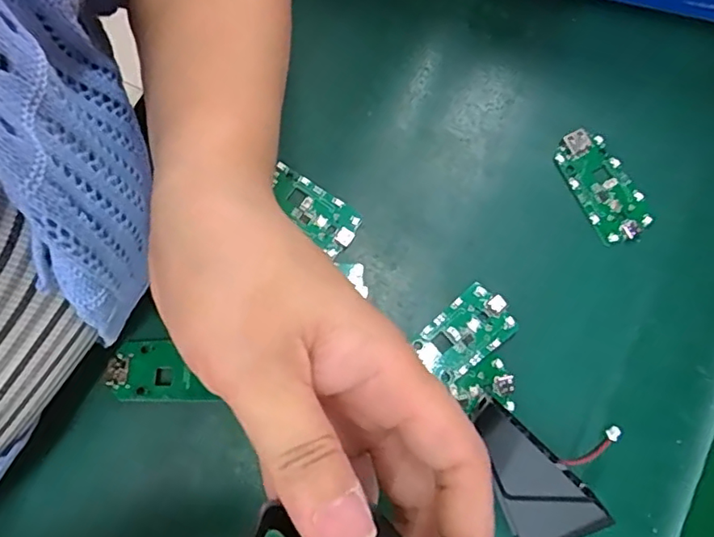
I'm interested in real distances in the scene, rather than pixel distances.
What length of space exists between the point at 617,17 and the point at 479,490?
0.29 metres

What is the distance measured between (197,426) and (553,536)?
17.2cm

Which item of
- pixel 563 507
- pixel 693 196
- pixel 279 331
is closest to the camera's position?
pixel 279 331

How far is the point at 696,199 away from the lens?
312mm

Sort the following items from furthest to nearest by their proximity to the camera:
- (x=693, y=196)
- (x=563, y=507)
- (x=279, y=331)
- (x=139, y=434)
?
(x=693, y=196), (x=139, y=434), (x=563, y=507), (x=279, y=331)

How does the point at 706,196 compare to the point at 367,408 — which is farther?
the point at 706,196

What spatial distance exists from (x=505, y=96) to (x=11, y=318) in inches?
10.36

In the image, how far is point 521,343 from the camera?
28.7 centimetres

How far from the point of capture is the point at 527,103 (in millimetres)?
317

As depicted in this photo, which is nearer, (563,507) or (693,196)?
(563,507)

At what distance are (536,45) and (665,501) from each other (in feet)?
0.82

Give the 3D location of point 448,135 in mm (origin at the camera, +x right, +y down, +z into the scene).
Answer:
(51, -74, 314)

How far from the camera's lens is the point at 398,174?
307mm

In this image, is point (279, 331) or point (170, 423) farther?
point (170, 423)

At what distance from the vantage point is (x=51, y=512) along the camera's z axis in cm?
27.1

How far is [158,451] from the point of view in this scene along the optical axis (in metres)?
0.28

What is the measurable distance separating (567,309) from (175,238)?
0.703ft

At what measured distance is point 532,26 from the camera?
0.33m

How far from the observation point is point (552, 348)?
286 mm

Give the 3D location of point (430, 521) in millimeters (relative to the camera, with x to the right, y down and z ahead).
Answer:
(22, 76, 169)

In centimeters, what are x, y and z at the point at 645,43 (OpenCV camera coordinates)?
(16.8, -13.1, 32.7)

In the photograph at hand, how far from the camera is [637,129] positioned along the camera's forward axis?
1.026ft

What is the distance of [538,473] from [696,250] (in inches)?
6.25
